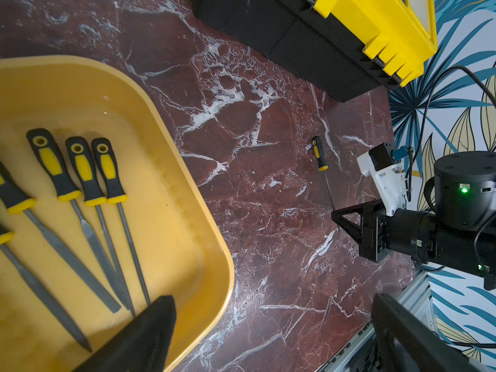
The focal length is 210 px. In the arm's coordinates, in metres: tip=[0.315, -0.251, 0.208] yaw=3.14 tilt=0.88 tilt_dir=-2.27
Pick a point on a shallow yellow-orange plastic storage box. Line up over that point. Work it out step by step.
Shallow yellow-orange plastic storage box: at (66, 95)
Spot straight below the gripper: (174, 253)
Offset right in the picture ≈ -0.104 m
Offset up in the picture ≈ 0.138 m
Picture right, in the arm's axes = (cos(yaw), sin(yaw)) = (cos(3.14), sin(3.14)) = (-1.000, 0.002)
Picture up, in the arm's axes = (-sin(yaw), cos(yaw)) = (-0.002, -1.000)
Move = offset right × picture right + offset up × picture up = -0.104 × (-1.000, 0.002) + 0.138 × (-0.002, -1.000) = (0.104, -0.138) m
Goal = tip + move = (0.315, -0.251) + (0.104, -0.138) = (0.419, -0.389) m
Length of the move = √(0.104² + (-0.138)²) = 0.173 m
Lined up before the move (within 0.02 m)? 0.173 ≥ 0.02, so no
